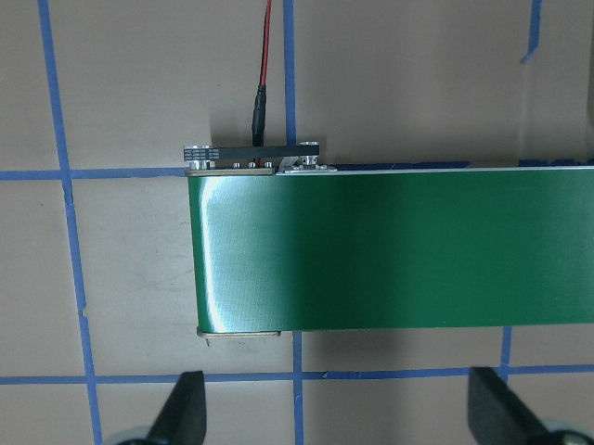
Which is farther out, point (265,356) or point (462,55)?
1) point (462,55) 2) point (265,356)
2) point (265,356)
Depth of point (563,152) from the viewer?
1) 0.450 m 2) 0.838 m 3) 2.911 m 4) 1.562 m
1) 0.450 m
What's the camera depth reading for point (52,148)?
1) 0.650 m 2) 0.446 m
2) 0.446 m
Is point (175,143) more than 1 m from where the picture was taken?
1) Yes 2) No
2) No
